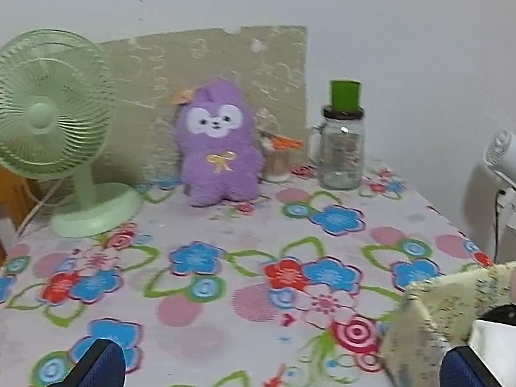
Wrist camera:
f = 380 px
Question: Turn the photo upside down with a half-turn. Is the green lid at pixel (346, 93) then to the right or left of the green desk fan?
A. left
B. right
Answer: A

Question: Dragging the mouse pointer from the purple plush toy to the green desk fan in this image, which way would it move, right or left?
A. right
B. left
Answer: B

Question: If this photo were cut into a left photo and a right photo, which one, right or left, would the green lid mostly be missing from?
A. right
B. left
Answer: B

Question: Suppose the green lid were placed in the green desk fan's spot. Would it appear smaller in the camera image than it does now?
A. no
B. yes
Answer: A

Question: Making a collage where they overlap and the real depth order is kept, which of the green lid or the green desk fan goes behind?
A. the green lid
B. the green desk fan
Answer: A

